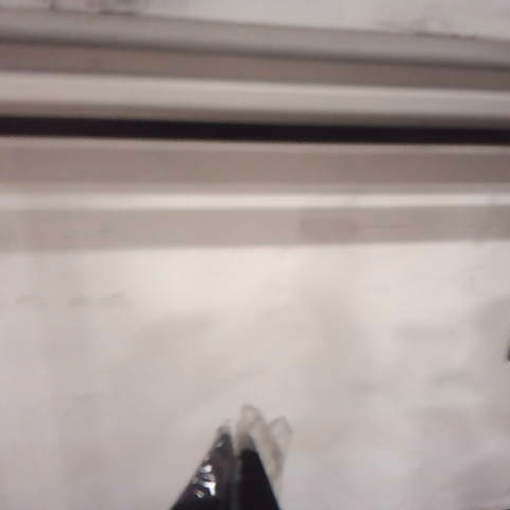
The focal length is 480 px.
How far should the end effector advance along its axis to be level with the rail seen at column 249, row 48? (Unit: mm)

173 mm.

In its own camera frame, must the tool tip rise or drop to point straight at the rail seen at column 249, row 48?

Up.

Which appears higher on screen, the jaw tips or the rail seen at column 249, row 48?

The rail seen at column 249, row 48.

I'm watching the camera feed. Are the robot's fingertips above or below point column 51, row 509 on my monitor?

Above.

